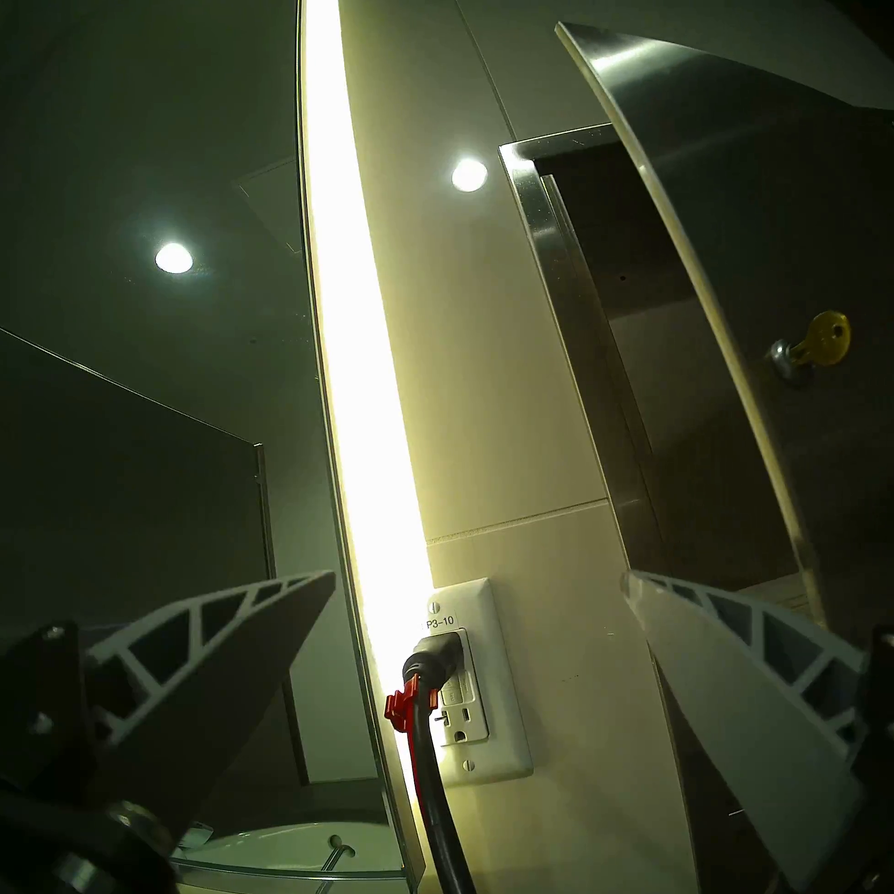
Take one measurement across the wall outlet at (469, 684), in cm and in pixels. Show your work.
Physical span ≈ 12.1 cm
Edges: (448, 586), (490, 781)
Span in pixels = √((490 - 448)² + (781 - 586)²) = 199 px
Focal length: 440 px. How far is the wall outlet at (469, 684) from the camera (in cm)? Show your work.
Depth = focal length · physical span / span in pixels = 440 · 12.1 / 199 = 26.8 cm
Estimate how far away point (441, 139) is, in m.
0.37
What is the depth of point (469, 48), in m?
0.40
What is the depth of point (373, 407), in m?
0.32
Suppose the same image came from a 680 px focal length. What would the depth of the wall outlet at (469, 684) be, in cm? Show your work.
Depth = focal length · physical span / span in pixels = 680 · 12.1 / 199 = 41.3 cm
